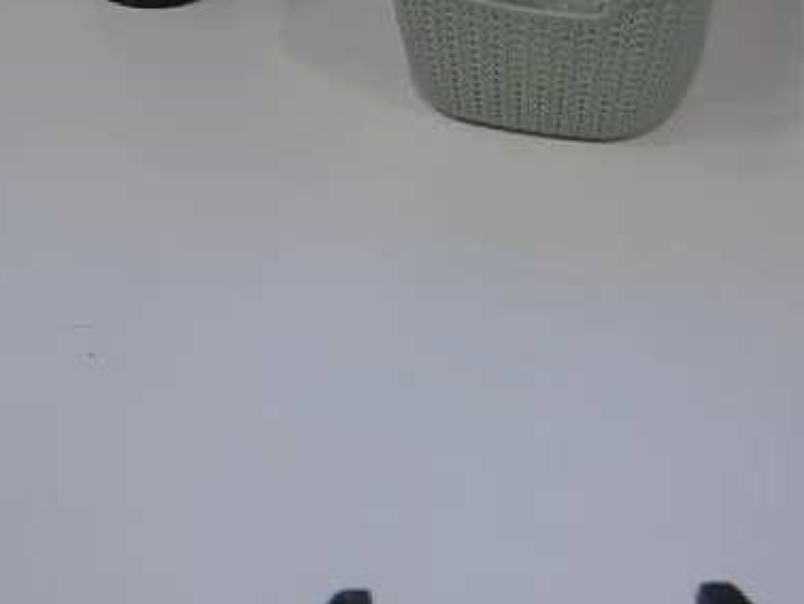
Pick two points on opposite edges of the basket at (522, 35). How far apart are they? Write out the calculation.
Physical span ~ 14.0 cm
Edges: (403, 34), (702, 34)
Span in the image = 702 - 403 = 299 px
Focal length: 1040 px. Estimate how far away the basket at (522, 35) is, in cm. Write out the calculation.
Depth = focal length * physical span / span in the image = 1040 * 14.0 / 299 = 48.7 cm
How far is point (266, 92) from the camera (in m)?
0.53
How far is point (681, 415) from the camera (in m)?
0.42
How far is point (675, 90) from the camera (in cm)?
51.1
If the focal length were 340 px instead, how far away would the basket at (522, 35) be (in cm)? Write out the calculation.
Depth = focal length * physical span / span in the image = 340 * 14.0 / 299 = 15.9 cm
